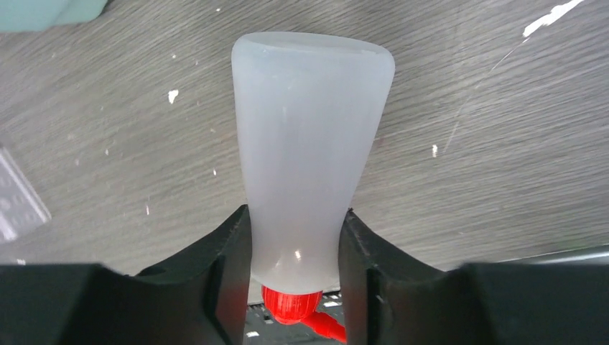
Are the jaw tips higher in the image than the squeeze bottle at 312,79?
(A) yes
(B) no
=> B
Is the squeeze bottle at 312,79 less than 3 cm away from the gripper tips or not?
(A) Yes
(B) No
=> B
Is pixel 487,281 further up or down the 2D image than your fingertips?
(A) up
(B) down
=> B
